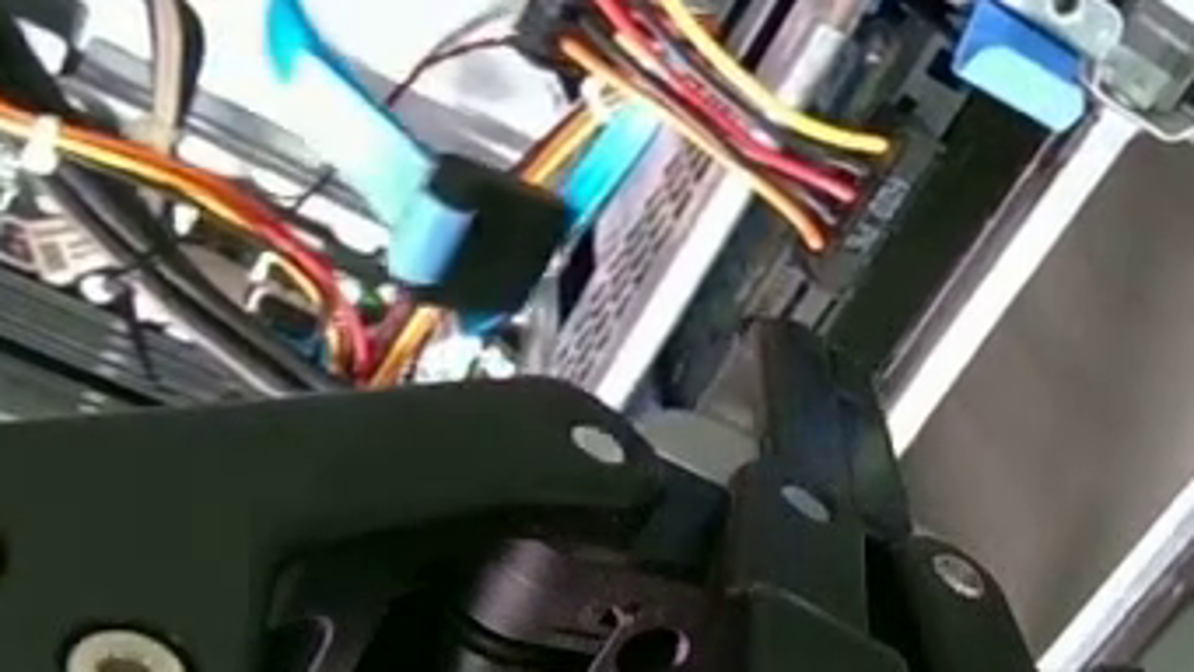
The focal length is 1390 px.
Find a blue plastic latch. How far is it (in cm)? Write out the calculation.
Position in the image: (1027, 68)
Endpoints: (965, 34), (1088, 101)
Size in the image = sqrt((1088 - 965)**2 + (101 - 34)**2) = 140 px
Actual size ~ 1.8 cm
Depth = focal length * actual size / size in the image = 1390 * 1.8 / 140 = 17.9 cm
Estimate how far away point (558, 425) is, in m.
0.116
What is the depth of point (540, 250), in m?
0.140
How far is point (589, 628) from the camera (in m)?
0.115
